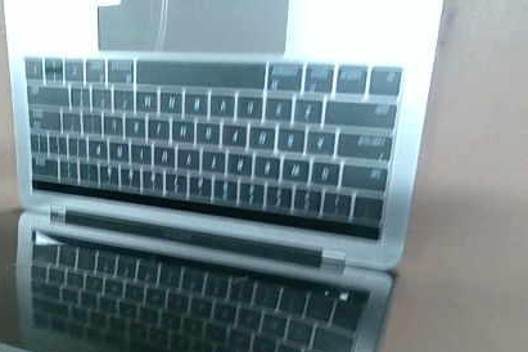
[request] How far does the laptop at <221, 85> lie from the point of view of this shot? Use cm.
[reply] 31.7cm, roughly.
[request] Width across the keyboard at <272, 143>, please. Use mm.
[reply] About 99mm across.
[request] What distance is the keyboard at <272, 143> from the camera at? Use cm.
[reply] Depth: 31.5cm.
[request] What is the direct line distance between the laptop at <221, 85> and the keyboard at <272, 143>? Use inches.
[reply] approx 1.9in
